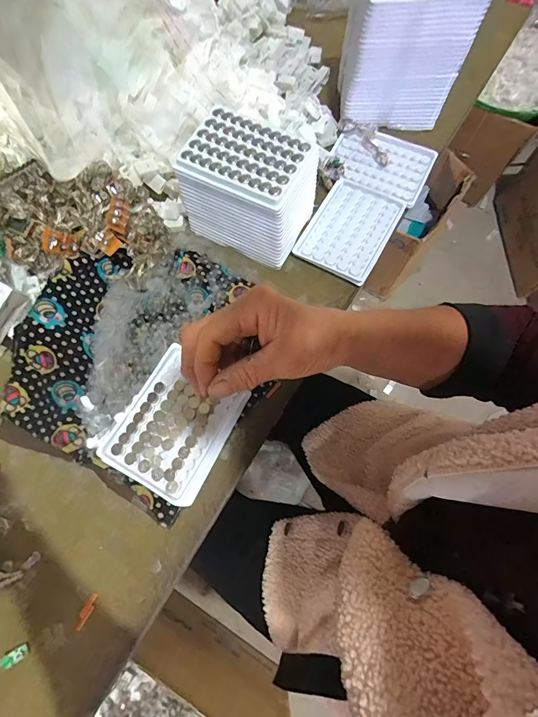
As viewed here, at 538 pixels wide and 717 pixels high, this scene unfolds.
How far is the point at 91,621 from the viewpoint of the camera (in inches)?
13.44

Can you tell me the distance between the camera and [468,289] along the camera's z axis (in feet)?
4.104

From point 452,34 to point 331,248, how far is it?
25.8cm

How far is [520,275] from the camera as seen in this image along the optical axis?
3.992 feet

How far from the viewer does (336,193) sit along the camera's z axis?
0.478 metres

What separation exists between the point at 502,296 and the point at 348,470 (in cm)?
108.7

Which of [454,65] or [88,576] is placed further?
[454,65]

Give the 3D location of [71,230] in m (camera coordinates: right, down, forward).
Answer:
(-0.221, -0.143, 0.411)

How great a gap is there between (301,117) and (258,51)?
0.157 meters

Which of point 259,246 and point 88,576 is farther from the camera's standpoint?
point 259,246

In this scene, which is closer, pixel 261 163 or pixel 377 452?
pixel 261 163

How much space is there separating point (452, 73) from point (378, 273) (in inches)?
25.62

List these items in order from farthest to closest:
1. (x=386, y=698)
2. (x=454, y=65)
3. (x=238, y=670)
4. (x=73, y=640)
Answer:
(x=238, y=670)
(x=454, y=65)
(x=73, y=640)
(x=386, y=698)

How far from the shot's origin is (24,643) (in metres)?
0.334

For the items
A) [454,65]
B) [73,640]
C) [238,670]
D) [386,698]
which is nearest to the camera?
[386,698]

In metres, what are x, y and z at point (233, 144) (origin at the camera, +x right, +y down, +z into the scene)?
(-0.037, -0.226, 0.387)

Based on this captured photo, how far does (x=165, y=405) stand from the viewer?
1.183ft

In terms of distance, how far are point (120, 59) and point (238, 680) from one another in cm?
105.2

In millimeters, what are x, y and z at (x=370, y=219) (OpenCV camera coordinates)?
(127, -174, 461)

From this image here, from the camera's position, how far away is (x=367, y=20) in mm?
400

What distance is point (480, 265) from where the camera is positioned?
4.045ft

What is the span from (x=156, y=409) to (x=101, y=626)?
20.4 cm

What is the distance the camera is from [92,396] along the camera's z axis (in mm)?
397
